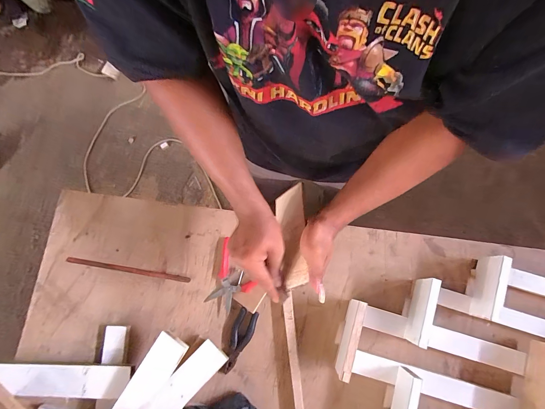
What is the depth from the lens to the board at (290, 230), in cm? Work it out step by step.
Opposite edges: (288, 190), (296, 288)
Real span across the line of sight ~ 17.1 cm
Apparent span = sqrt((296 - 288)**2 + (288 - 190)**2) = 98 px
Focal length ~ 280 px
Depth = focal length * real span / apparent span = 280 * 17.1 / 98 = 48.9 cm
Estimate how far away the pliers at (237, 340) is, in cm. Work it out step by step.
Opposite edges: (248, 311), (225, 374)
Real span across the line of sight ~ 15.3 cm
Apparent span = sqrt((248 - 225)**2 + (374 - 311)**2) = 67 px
Depth = focal length * real span / apparent span = 280 * 15.3 / 67 = 63.9 cm
